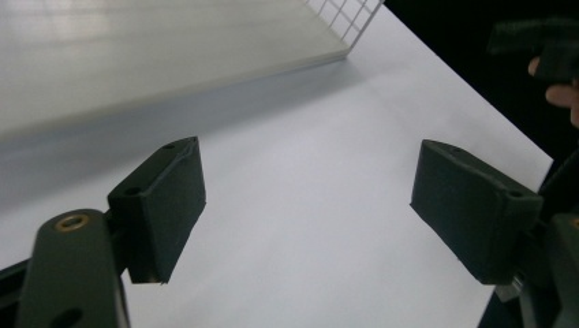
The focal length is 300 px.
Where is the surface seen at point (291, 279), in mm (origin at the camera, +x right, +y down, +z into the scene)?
(1, 80, 205)

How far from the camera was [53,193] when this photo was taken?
17.8 cm

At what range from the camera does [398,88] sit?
0.410 meters

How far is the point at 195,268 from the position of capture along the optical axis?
18.6cm

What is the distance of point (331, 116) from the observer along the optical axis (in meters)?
0.318

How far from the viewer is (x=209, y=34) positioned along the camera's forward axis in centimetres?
29.1

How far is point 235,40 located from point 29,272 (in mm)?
286

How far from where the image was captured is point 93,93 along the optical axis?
0.681 ft

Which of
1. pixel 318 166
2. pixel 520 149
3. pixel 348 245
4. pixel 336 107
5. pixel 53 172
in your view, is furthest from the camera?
pixel 520 149

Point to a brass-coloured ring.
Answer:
(73, 220)

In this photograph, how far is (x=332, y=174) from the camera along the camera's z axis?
0.275 metres

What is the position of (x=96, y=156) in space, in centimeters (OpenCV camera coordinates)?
(-13.1, -0.5, 19.9)

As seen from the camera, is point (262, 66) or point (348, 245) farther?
point (262, 66)

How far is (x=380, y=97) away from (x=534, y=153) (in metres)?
0.307

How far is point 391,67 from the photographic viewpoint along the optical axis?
43.6 centimetres

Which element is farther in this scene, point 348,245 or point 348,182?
point 348,182

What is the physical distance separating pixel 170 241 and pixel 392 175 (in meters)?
0.265

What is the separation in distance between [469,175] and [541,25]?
11.13 inches
